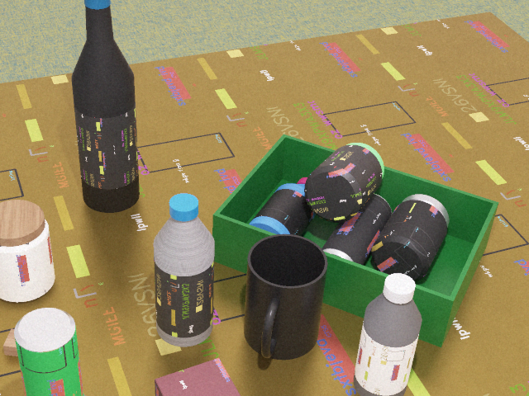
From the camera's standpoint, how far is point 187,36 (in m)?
3.466

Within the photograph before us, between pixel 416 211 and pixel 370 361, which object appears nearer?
pixel 370 361

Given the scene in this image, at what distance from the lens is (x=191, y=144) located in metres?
1.295

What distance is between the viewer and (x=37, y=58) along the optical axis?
3274mm

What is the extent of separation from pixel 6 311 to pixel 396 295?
0.457m

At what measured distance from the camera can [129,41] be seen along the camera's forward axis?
3.410m

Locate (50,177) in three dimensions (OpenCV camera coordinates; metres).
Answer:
(-0.298, -0.028, 1.215)

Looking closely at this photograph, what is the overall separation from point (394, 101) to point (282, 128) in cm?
20.7

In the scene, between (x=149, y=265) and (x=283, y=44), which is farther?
(x=283, y=44)

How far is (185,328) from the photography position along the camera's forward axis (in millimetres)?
967

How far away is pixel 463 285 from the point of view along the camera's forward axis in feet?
3.315

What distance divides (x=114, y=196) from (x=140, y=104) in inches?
10.62

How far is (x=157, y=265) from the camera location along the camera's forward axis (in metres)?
0.927

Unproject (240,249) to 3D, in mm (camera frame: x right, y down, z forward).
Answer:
(-30, 63, 1065)

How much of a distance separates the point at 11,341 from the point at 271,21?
281.3cm

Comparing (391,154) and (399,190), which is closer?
(399,190)

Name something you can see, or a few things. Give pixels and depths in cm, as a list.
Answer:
- bottle (105, 116): 106.8 cm

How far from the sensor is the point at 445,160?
1297mm
